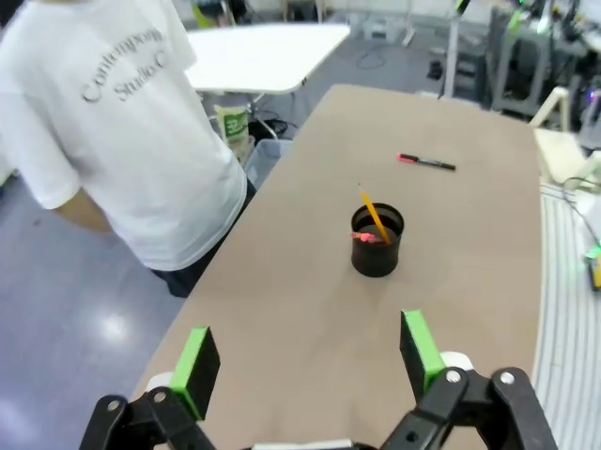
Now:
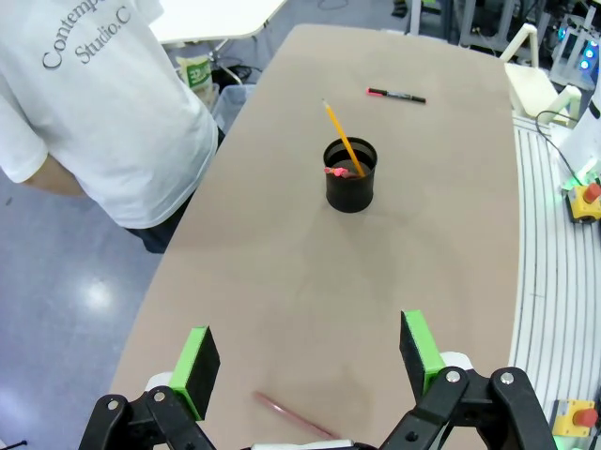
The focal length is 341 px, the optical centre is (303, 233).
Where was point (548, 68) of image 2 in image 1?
[577, 132]
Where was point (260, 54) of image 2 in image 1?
[297, 111]
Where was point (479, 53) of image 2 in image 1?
[509, 119]
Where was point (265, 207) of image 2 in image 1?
[289, 265]
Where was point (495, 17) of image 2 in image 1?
[527, 80]
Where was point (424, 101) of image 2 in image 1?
[454, 168]
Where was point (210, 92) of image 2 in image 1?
[246, 144]
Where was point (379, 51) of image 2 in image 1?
[412, 115]
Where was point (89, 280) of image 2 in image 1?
[108, 314]
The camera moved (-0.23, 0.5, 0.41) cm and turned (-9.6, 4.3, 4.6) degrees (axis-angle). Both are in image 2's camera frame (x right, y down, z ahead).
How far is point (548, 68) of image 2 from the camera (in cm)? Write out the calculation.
Same point in image 1: (577, 132)
Lens distortion: too large to triangulate
Depth ≈ 189.1 cm
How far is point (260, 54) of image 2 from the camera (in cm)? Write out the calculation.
Same point in image 1: (297, 111)
Lens distortion: too large to triangulate
Depth ≈ 230.1 cm
